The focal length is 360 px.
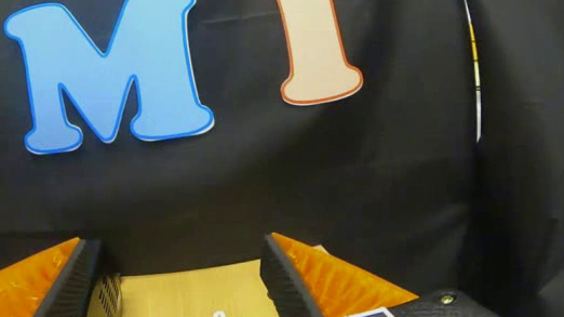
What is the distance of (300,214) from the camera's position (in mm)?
707

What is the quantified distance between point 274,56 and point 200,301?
0.523 metres

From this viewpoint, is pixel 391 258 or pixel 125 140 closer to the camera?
pixel 125 140

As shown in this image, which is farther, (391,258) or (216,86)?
(391,258)

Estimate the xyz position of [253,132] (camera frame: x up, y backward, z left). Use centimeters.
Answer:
(5.3, -62.1, 5.1)

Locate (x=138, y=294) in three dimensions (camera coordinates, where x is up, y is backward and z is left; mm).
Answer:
(-313, -590, 249)

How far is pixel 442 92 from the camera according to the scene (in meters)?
0.734

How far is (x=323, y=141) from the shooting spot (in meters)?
0.674

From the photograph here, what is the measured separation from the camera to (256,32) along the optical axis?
577mm

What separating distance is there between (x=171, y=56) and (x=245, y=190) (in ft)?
1.017

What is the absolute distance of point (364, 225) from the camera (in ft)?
2.505

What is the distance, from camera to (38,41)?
444mm

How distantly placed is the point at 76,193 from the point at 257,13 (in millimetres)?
500

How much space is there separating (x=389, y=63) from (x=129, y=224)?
0.627 meters

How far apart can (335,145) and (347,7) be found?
30.6 centimetres

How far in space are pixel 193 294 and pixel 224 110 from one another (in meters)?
0.396

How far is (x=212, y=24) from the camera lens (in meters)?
0.547

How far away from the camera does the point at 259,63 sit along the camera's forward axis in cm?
59.4

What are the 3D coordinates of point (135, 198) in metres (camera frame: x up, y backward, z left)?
(-0.089, -0.588, 0.259)

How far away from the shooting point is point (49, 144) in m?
0.505

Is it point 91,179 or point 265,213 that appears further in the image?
point 265,213
